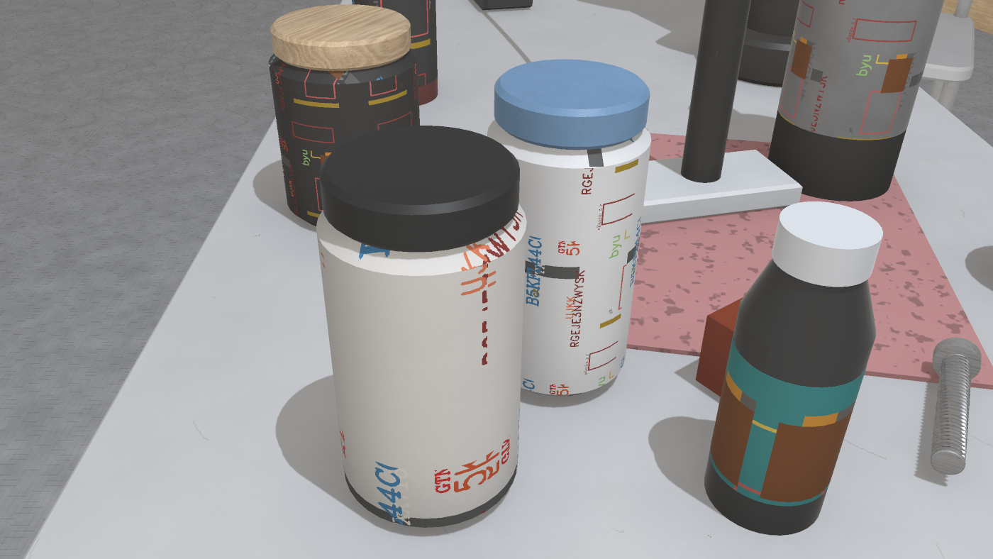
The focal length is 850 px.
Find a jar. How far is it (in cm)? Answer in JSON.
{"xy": [425, 318], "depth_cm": 24.7}
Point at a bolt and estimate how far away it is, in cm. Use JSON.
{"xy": [952, 402], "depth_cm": 33.8}
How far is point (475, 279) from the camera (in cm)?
24.6
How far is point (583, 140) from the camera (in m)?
0.293
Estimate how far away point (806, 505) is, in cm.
29.6
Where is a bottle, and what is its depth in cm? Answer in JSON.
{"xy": [794, 370], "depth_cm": 26.4}
